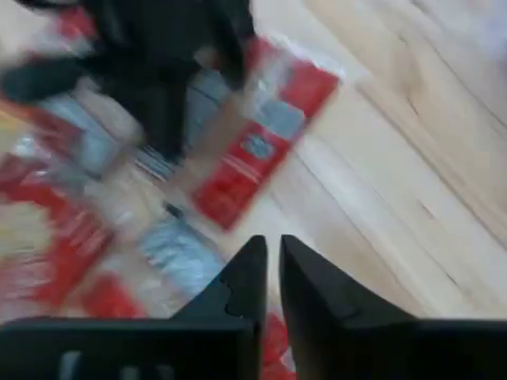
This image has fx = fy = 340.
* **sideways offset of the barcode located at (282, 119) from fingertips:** 2.4cm to the right
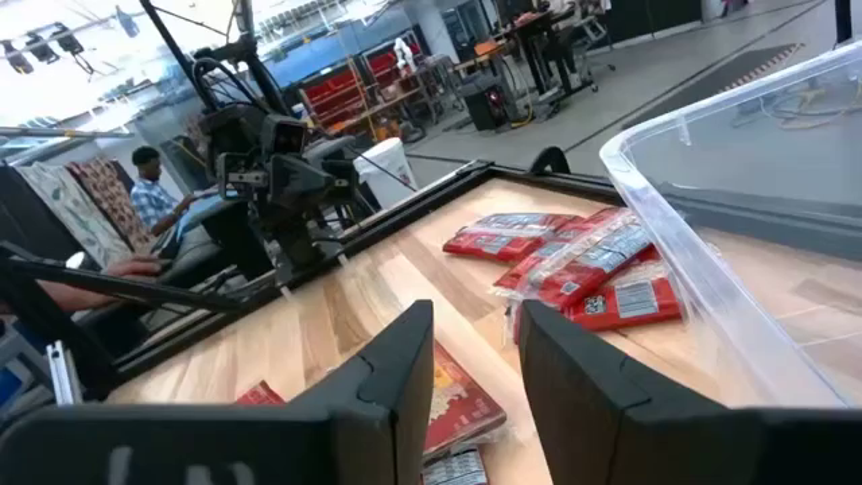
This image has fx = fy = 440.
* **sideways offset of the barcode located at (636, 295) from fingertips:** 14.7cm to the right
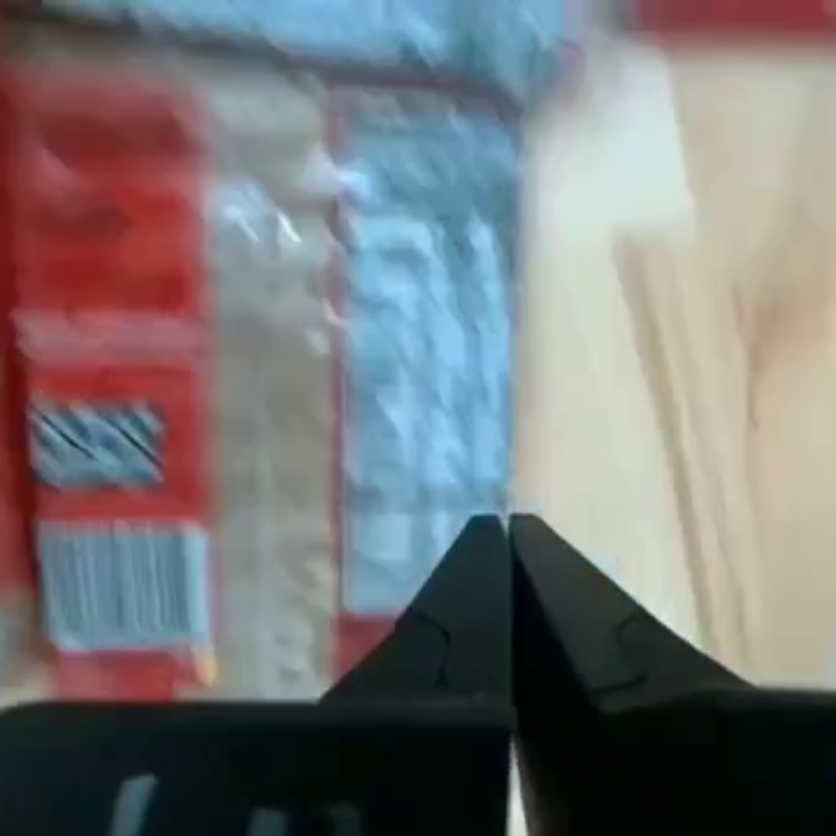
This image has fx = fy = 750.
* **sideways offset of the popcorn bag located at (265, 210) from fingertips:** 3.8cm to the left
